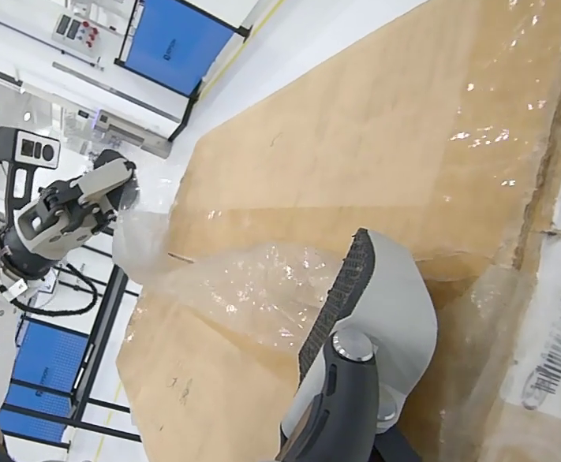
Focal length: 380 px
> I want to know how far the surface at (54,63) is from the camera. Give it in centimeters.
approx. 356.3 centimeters
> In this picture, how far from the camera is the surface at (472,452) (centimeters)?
approx. 9.6 centimeters
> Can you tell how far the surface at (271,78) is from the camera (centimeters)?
approx. 284.5 centimeters
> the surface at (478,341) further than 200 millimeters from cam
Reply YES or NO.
NO
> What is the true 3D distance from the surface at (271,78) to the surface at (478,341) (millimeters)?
approx. 2967 millimeters
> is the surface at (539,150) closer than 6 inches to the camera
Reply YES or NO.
YES
